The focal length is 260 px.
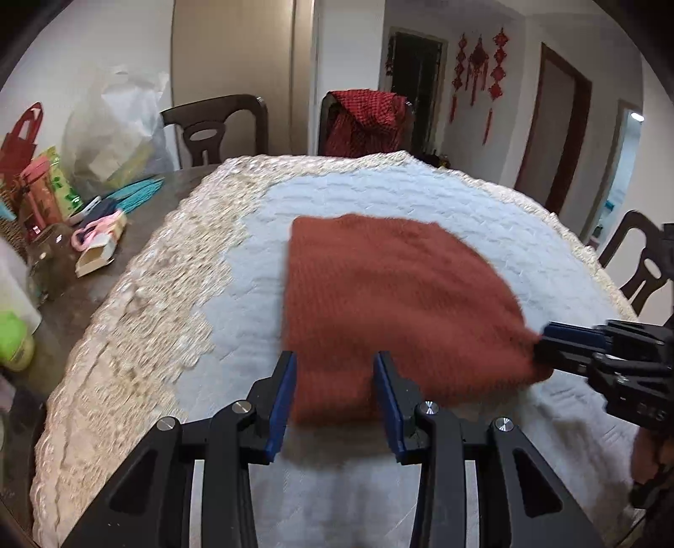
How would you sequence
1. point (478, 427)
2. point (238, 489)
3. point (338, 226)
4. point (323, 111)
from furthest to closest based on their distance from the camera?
1. point (323, 111)
2. point (338, 226)
3. point (478, 427)
4. point (238, 489)

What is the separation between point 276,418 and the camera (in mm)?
76

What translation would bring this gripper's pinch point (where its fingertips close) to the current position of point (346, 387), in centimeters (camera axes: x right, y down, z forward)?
(0.7, 1.3, -0.9)

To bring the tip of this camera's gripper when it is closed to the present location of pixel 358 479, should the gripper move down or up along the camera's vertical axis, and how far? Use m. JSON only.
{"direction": "down", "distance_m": 0.068}

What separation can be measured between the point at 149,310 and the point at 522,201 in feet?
2.362

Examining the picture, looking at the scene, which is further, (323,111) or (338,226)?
(323,111)

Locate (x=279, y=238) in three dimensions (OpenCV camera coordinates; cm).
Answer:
(-5.8, -5.5, 27.2)

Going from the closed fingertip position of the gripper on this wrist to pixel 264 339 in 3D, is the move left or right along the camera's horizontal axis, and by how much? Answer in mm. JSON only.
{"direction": "left", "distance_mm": 48}

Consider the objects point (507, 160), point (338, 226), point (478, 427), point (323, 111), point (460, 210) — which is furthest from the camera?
point (507, 160)

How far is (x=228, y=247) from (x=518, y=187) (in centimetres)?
276.1

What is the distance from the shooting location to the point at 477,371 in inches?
4.87

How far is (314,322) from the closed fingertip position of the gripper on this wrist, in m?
0.025

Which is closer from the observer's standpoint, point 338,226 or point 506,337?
point 506,337

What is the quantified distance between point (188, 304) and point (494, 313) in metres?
0.241

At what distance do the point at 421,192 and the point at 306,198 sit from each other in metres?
0.199

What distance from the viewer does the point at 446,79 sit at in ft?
7.512

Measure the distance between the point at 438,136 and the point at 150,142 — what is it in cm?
348.9

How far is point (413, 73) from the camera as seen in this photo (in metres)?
2.432

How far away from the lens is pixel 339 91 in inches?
33.14

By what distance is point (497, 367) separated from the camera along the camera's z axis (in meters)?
0.124

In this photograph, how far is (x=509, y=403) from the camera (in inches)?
5.65

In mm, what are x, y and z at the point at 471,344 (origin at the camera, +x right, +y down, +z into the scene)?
(82, 32, 137)

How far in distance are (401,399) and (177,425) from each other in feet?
0.250

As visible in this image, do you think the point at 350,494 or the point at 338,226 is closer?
the point at 350,494

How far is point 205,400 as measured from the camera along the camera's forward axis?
0.139m

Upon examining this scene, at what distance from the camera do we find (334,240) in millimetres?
217

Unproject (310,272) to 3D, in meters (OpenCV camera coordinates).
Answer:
(-0.015, -0.012, 0.178)
